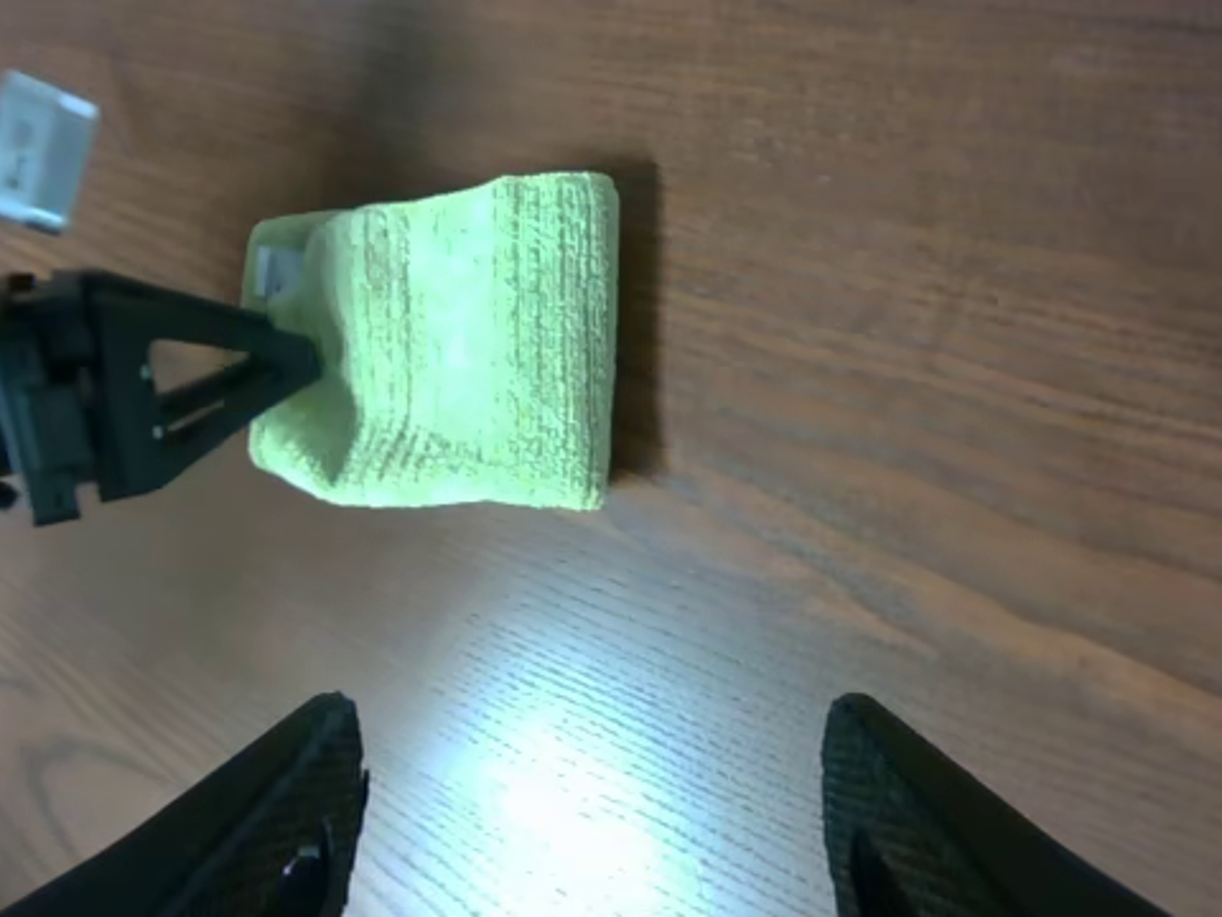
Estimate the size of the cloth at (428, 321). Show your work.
Physical size ~ 10.8 cm
Opposite edges: (427, 506), (430, 200)
Size in the image = sqrt((430 - 427)**2 + (506 - 200)**2) = 306 px
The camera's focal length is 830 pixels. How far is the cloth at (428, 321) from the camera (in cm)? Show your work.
Depth = focal length * physical size / size in the image = 830 * 10.8 / 306 = 29.3 cm
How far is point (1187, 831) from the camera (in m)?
0.224
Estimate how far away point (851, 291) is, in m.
0.270
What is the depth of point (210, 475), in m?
0.378
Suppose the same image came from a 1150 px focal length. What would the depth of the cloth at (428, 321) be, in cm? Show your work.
Depth = focal length * physical size / size in the image = 1150 * 10.8 / 306 = 40.6 cm
